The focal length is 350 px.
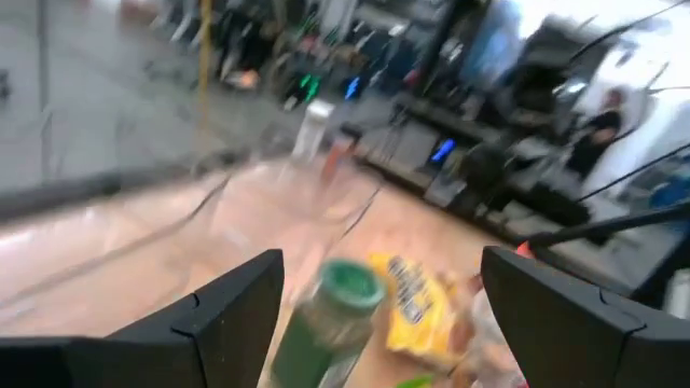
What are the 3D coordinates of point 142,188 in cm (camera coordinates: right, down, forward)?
(-24.2, -1.1, 40.9)

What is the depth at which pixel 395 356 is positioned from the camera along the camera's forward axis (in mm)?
325

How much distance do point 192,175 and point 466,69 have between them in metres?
0.841

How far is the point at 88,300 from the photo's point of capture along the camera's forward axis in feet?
0.854

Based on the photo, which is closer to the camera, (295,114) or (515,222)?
(515,222)

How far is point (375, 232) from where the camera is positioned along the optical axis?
0.538 m

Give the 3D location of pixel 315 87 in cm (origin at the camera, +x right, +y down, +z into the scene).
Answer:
(-45.1, -152.1, 483.9)

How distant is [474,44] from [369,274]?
941 mm

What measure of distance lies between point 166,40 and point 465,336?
4320 mm

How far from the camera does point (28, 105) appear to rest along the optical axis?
2.160 meters

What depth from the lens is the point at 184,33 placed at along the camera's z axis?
3612mm

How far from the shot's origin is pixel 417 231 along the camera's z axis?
59.9 cm

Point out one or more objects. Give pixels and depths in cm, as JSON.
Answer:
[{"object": "jar", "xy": [340, 313], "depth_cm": 20.5}]

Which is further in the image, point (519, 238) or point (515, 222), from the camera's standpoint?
point (515, 222)

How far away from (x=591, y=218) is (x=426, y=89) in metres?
0.610

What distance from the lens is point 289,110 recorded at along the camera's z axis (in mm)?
4405

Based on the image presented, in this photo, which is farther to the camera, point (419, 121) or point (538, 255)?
point (419, 121)

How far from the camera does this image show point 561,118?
45.9 cm
